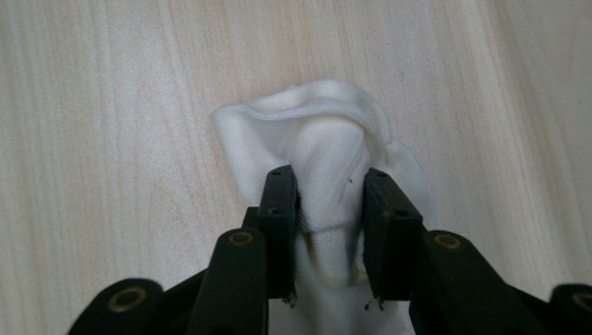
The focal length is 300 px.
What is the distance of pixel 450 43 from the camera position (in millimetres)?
122

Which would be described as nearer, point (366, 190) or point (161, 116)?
point (366, 190)

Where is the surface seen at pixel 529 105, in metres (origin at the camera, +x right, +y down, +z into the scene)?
(0.095, -0.025, 0.122)

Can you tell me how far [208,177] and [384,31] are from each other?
9.1 cm

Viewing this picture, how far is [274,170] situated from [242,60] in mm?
52

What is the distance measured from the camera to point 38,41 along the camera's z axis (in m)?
0.118

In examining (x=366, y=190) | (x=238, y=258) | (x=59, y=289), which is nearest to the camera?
(x=238, y=258)

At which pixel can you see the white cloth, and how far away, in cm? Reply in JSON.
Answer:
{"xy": [307, 126], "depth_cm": 9.3}

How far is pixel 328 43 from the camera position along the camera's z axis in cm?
12.1

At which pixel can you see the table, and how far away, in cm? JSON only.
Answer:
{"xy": [105, 140], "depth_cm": 11.7}

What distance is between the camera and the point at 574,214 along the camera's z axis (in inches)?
4.72

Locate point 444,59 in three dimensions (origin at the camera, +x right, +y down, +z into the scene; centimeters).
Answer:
(6.0, -4.4, 12.2)

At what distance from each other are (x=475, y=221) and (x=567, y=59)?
0.077 m

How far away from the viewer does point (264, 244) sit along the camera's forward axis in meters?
0.067

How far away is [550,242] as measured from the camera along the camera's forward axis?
0.391ft

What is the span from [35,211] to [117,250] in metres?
0.035

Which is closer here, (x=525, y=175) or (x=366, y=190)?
(x=366, y=190)

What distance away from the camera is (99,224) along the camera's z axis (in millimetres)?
115

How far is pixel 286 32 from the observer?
0.396 ft
